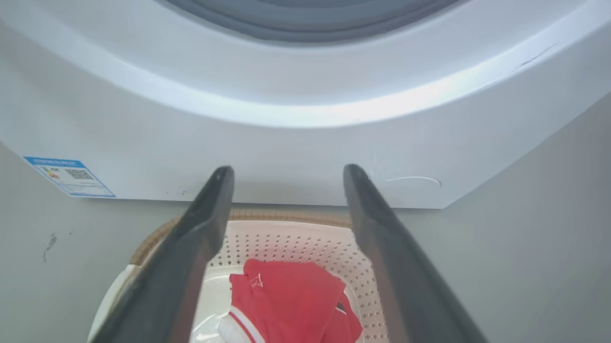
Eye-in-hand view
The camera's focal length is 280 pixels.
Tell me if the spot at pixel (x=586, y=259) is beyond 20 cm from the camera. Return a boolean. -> True
